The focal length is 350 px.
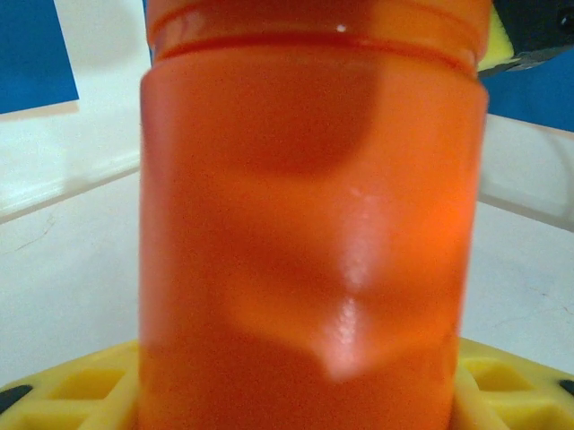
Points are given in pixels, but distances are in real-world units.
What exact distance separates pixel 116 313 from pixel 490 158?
1.982 feet

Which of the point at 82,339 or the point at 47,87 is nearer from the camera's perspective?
the point at 82,339

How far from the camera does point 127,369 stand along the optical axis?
0.067 meters

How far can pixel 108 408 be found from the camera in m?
0.056

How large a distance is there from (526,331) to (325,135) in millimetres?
416

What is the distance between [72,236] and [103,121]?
0.194 meters

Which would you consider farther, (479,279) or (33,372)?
(479,279)

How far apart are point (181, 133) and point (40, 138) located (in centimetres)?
53.6

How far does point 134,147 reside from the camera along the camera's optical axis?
59.2 cm

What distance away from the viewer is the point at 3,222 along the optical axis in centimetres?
46.1

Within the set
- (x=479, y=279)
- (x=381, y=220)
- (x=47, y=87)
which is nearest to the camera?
(x=381, y=220)

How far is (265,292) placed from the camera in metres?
0.047

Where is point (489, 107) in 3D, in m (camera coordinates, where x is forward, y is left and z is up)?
(0.569, -0.328, 0.174)

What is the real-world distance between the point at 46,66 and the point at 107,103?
3.60 inches

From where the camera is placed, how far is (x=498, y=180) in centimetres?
60.3

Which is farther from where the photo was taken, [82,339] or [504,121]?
[504,121]

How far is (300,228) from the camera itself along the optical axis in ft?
0.150

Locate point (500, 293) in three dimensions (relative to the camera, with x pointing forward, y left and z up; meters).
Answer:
(0.402, -0.244, -0.091)

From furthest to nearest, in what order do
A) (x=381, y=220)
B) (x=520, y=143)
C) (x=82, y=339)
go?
(x=520, y=143) > (x=82, y=339) > (x=381, y=220)

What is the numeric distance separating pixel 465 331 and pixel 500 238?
20.4cm

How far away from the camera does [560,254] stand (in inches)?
18.52

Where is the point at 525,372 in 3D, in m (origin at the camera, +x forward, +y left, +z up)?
(0.065, -0.044, -0.029)

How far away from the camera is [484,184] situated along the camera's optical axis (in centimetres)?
61.9
